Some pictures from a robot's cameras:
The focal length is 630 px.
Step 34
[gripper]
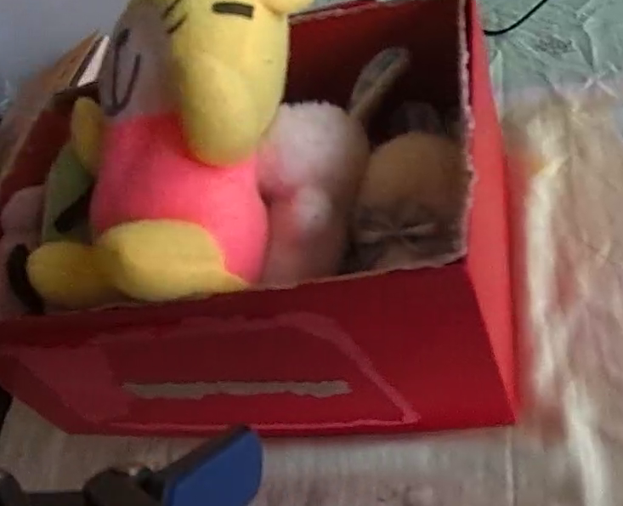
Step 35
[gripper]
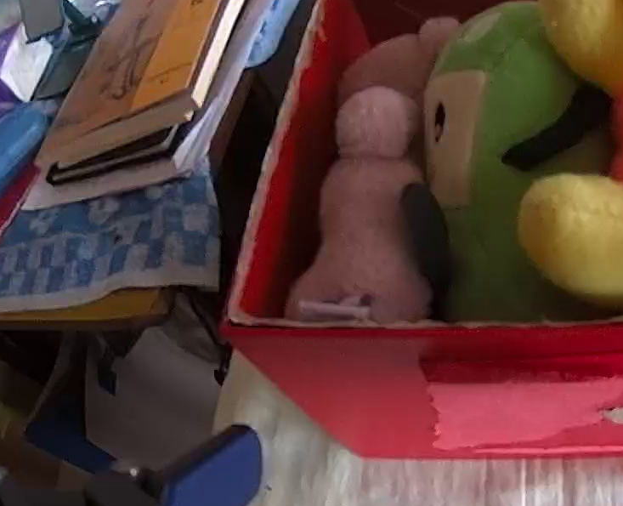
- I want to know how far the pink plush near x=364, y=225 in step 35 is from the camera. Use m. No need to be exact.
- Approx. 0.19 m.
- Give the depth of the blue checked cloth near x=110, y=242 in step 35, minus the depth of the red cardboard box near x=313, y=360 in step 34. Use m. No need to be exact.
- 0.20 m.
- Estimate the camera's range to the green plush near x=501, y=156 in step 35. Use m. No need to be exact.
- Approx. 0.18 m.
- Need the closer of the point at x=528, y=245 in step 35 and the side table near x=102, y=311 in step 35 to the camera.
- The point at x=528, y=245 in step 35.
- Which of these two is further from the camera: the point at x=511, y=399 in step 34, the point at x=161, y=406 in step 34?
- The point at x=161, y=406 in step 34.
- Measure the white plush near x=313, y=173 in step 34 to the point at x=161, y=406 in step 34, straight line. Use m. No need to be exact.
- Approx. 0.14 m.
